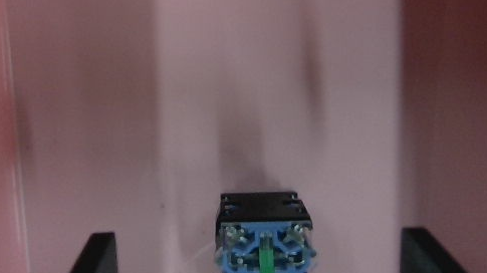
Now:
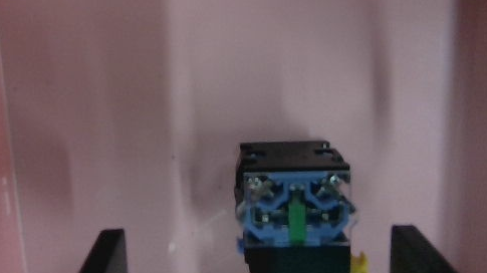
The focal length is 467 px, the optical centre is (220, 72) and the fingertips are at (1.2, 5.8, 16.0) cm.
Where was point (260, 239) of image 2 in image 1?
out of view
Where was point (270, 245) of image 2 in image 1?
out of view
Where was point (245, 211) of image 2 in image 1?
[222, 255]
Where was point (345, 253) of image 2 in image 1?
out of view
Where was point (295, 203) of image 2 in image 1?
[265, 248]
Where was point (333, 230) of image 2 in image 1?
[298, 271]
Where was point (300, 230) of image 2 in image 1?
[269, 271]
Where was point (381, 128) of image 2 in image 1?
[339, 182]
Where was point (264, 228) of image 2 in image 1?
[239, 270]
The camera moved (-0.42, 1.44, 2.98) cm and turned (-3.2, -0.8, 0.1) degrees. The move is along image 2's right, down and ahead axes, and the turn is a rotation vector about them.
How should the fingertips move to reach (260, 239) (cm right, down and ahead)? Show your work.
Match in image 1: out of view, so can't triangulate
Depth ~ 14.2 cm
Right of the camera = (x - centre x) * depth / focal length = (260 - 220) * 14.2 / 467 = 1.2 cm
Down from the camera = (y - centre y) * depth / focal length = (239 - 72) * 14.2 / 467 = 5.1 cm
Offset = (right, down, depth) - fingertips = (1.2, 5.1, 14.2) - (1.2, 5.8, 16.0) = (0.0, -0.7, -1.8) cm
Between the fingers? yes
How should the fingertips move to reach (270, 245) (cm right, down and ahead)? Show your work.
Match in image 1: out of view, so can't triangulate
Depth ~ 14.2 cm
Right of the camera = (x - centre x) * depth / focal length = (270 - 220) * 14.2 / 467 = 1.5 cm
Down from the camera = (y - centre y) * depth / focal length = (245 - 72) * 14.2 / 467 = 5.3 cm
Offset = (right, down, depth) - fingertips = (1.5, 5.3, 14.2) - (1.2, 5.8, 16.0) = (0.3, -0.5, -1.8) cm
Between the fingers? yes
